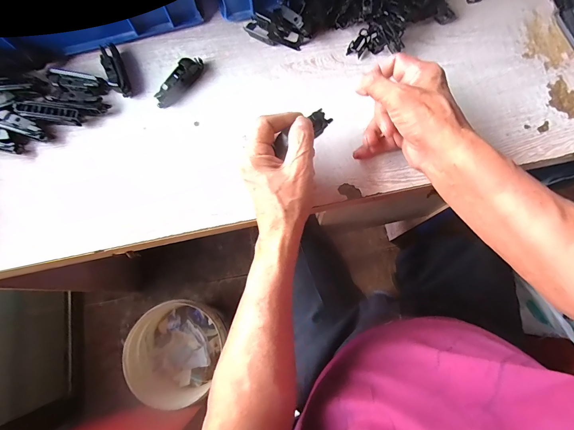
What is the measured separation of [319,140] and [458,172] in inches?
6.52

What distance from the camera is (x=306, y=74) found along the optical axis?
406 millimetres

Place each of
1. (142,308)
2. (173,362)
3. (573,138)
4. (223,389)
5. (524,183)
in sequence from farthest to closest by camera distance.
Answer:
(142,308)
(173,362)
(573,138)
(223,389)
(524,183)

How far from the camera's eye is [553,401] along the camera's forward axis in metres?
0.223

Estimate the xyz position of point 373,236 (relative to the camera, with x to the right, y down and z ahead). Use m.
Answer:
(0.318, 0.079, 1.127)

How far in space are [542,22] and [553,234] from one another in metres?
0.348

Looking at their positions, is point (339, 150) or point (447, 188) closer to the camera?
point (447, 188)

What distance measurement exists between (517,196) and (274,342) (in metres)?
0.250

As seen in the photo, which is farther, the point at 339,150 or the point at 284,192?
the point at 339,150

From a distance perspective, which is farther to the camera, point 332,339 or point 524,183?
point 332,339

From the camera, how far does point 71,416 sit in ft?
3.224

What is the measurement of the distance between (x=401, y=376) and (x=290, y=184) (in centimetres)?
21.8

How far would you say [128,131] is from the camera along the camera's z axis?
387 millimetres

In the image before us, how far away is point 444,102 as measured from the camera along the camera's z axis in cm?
27.1

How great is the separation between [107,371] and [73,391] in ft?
0.342

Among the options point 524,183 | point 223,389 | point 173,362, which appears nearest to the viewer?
point 524,183

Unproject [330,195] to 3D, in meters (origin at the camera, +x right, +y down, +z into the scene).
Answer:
(0.051, -0.023, 0.361)

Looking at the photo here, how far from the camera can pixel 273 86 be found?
0.402m

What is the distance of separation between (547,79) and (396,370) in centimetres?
40.9

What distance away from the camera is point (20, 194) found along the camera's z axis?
0.368 m

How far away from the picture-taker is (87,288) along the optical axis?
816 millimetres

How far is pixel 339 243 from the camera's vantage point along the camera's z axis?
103.8 centimetres

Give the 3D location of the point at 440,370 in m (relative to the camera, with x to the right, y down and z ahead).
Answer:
(0.147, 0.149, 0.292)
